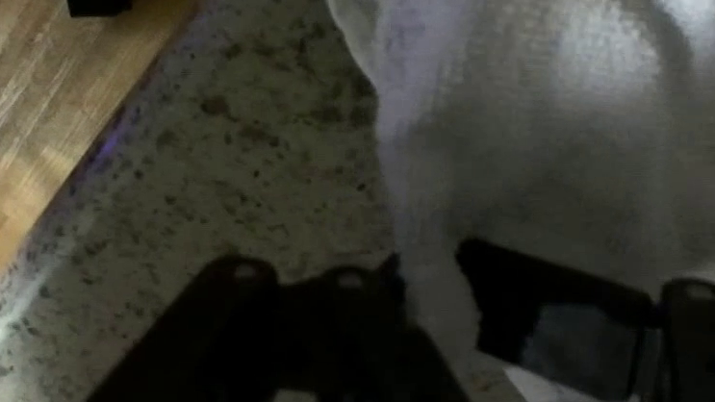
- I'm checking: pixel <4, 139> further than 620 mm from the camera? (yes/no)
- Yes.
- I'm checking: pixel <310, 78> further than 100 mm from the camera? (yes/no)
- Yes.
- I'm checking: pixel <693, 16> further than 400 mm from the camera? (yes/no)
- No.
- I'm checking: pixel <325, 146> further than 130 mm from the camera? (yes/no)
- Yes.
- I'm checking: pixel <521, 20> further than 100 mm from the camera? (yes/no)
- Yes.
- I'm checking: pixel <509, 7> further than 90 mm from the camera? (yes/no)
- Yes.
